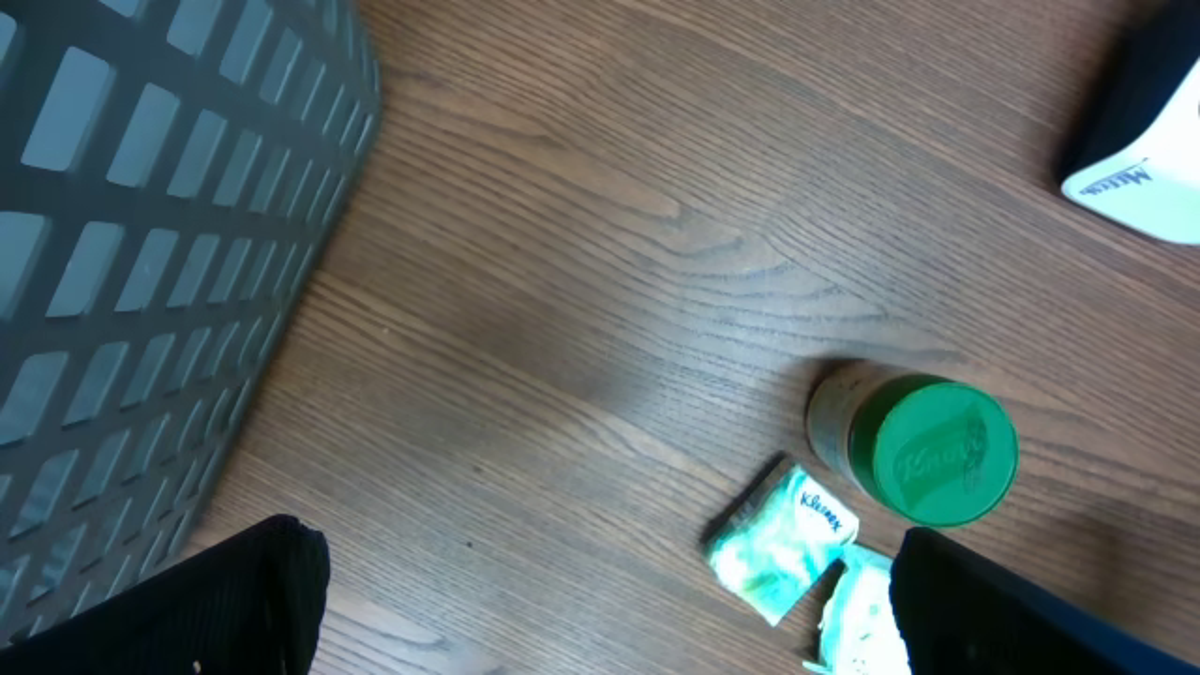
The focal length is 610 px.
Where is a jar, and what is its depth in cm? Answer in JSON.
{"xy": [910, 432], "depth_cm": 26.3}
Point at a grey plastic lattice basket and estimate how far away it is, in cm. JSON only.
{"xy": [190, 105], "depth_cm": 16.1}
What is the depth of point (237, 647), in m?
0.079
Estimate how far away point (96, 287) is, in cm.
15.7
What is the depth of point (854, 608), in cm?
32.8
